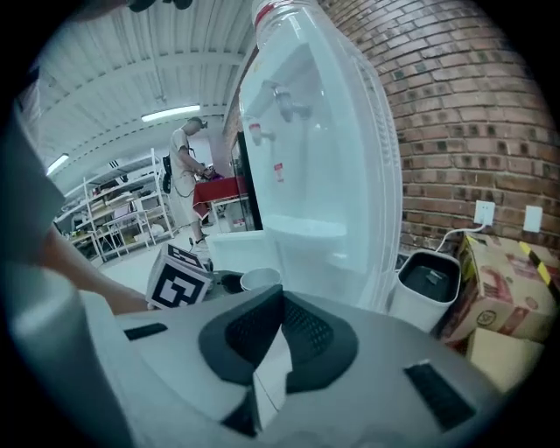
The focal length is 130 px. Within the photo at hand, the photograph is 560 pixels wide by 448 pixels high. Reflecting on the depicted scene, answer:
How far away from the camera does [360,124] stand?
128 millimetres

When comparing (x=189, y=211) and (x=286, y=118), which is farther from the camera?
(x=189, y=211)

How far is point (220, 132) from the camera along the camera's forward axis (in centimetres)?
300.4

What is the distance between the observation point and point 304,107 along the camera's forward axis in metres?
0.170

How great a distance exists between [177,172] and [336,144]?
1629mm

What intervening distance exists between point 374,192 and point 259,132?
277 mm

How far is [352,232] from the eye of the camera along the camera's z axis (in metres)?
0.184

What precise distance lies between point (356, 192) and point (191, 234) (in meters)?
2.873

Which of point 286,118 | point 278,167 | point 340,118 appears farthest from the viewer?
point 278,167

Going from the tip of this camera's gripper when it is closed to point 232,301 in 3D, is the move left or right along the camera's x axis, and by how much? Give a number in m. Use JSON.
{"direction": "left", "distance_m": 0.024}

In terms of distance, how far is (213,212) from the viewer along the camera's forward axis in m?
1.272

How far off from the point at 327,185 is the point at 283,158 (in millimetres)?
114

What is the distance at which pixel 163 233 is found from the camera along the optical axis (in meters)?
2.188

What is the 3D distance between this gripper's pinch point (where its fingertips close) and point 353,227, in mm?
144

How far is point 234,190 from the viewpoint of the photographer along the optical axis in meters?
1.333

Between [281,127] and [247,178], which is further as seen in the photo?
[247,178]

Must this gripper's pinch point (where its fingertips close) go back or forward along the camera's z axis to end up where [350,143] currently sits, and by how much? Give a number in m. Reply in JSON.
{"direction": "forward", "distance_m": 0.037}

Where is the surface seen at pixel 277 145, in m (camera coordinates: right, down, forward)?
(-0.007, -0.159, 0.248)

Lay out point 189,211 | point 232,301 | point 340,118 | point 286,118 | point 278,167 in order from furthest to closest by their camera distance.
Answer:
point 189,211
point 278,167
point 286,118
point 340,118
point 232,301

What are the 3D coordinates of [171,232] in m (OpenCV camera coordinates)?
(-2.302, 0.201, 2.308)

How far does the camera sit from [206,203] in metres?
1.213

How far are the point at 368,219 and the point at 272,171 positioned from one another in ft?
0.720

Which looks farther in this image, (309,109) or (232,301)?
(309,109)

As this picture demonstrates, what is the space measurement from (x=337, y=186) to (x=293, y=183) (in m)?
0.093

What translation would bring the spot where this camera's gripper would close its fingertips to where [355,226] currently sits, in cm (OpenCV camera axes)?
(11.6, -4.8, 7.1)

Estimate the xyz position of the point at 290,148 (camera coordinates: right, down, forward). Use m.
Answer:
(0.017, -0.139, 0.227)

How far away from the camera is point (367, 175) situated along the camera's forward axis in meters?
0.148
